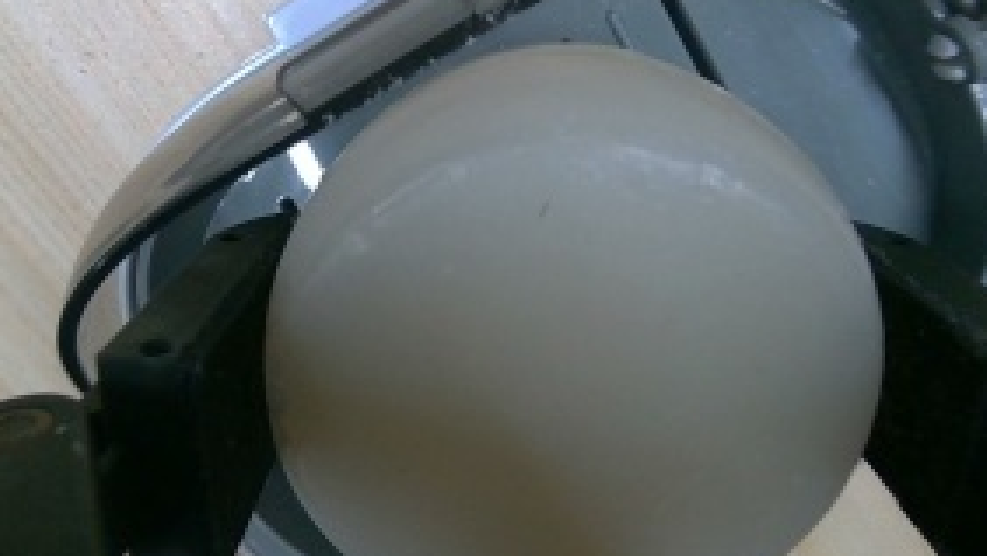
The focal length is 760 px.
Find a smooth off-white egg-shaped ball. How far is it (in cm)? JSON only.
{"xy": [572, 337], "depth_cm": 7.2}
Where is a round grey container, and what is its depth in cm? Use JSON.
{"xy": [813, 22], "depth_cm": 11.5}
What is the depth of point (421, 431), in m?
0.077
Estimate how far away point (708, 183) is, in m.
0.068
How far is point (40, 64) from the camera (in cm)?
13.8
